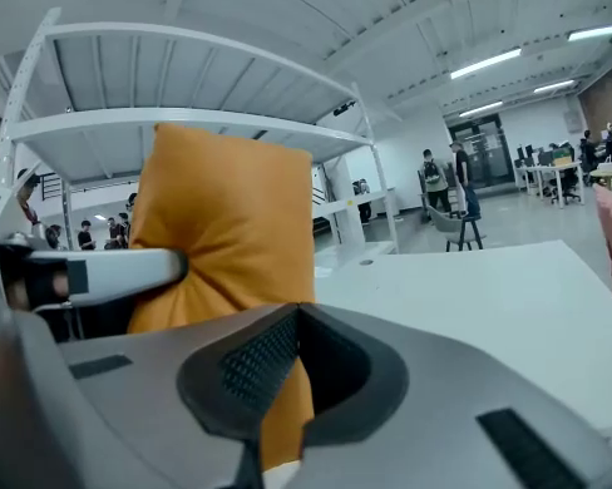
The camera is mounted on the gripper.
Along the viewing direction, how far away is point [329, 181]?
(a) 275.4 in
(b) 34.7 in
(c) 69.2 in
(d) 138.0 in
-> (c) 69.2 in
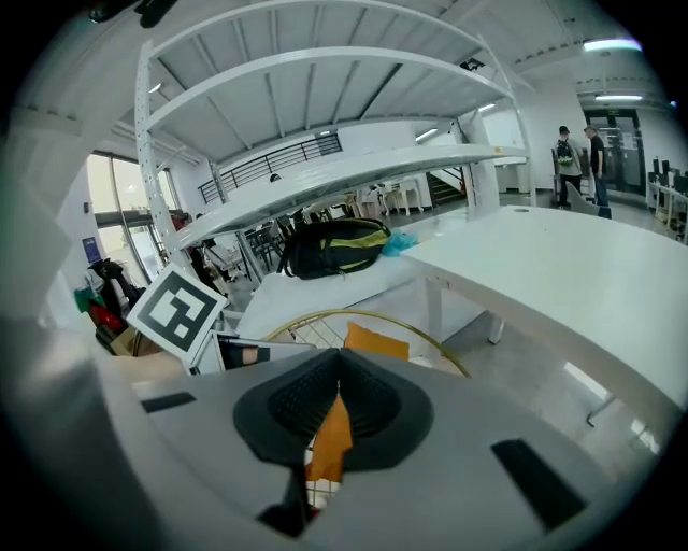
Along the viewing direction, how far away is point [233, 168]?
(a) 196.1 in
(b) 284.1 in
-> (a) 196.1 in
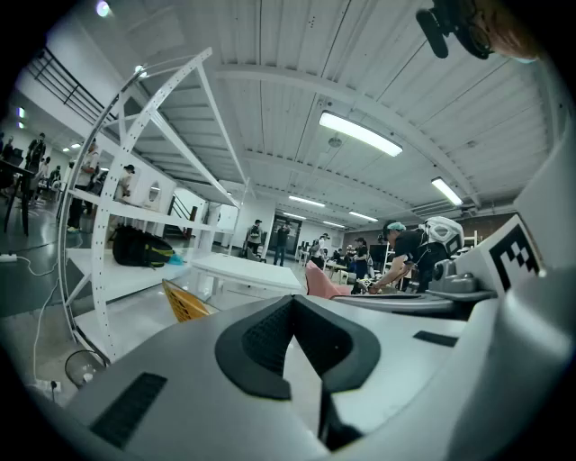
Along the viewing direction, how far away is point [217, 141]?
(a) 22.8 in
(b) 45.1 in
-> (b) 45.1 in
